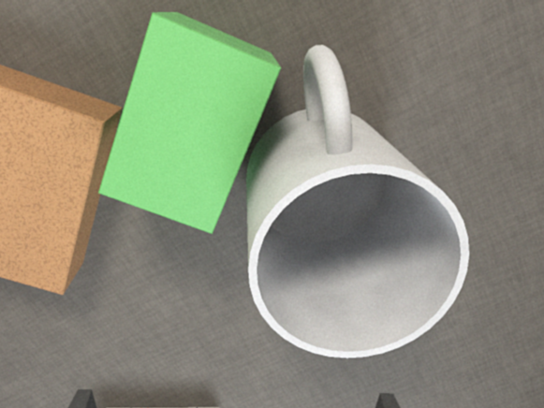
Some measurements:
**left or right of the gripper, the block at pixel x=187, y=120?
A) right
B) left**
B

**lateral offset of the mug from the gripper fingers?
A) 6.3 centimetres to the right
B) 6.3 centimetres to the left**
A

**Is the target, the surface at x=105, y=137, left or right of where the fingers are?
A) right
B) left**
B

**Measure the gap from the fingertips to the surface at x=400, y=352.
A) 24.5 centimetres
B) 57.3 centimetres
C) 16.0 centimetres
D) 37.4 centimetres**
A

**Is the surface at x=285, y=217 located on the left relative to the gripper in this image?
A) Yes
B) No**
B

